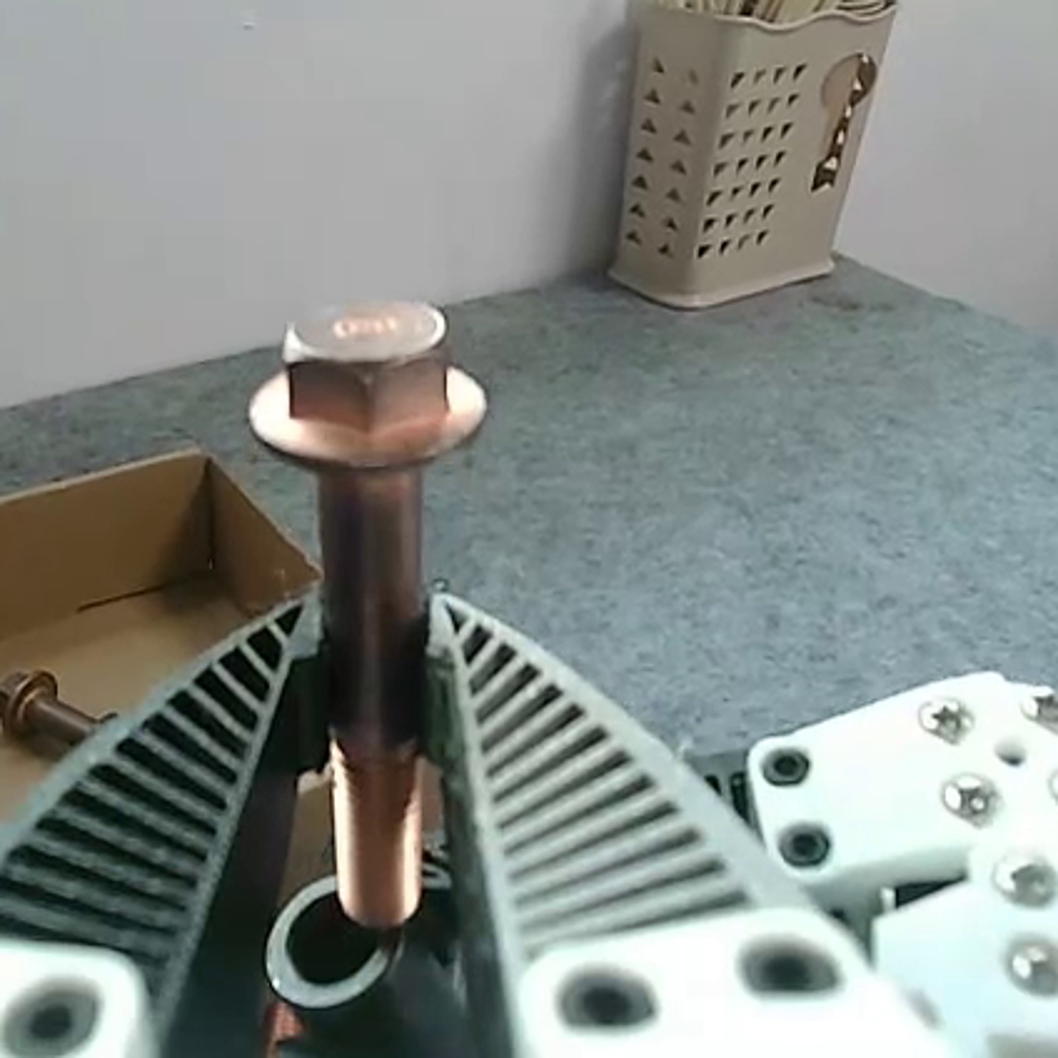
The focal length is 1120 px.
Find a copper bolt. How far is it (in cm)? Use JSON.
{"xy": [365, 510], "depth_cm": 10.7}
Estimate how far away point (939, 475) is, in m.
0.509
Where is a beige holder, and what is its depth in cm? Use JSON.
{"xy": [747, 111], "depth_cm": 60.0}
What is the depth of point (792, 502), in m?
0.481
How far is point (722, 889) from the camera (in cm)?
8.4
